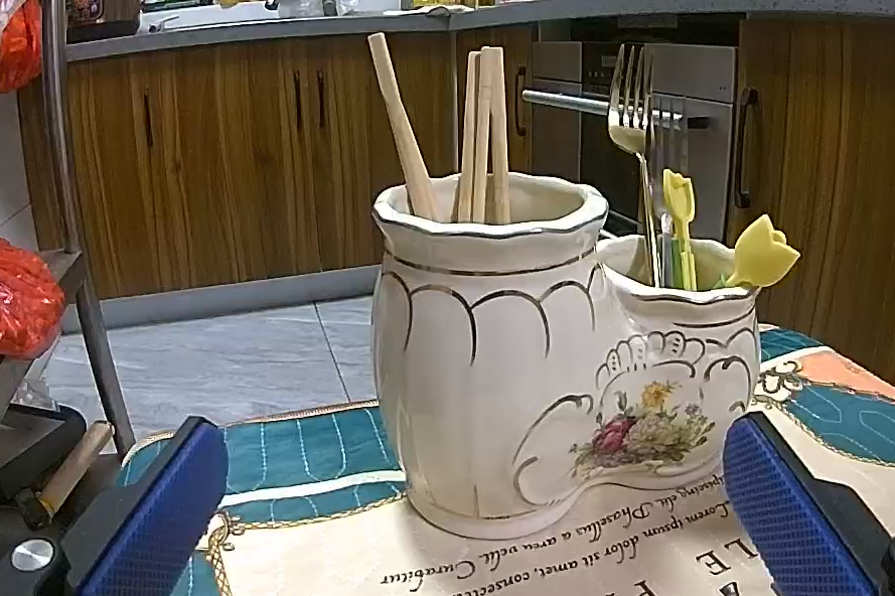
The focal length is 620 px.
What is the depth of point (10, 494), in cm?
56.0
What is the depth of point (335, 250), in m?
1.691
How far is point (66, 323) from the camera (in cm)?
146.3
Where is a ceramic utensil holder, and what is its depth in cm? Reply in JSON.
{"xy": [536, 377], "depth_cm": 20.0}
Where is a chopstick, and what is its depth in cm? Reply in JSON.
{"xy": [418, 186], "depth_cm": 24.1}
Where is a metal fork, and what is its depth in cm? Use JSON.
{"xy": [630, 136], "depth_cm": 31.2}
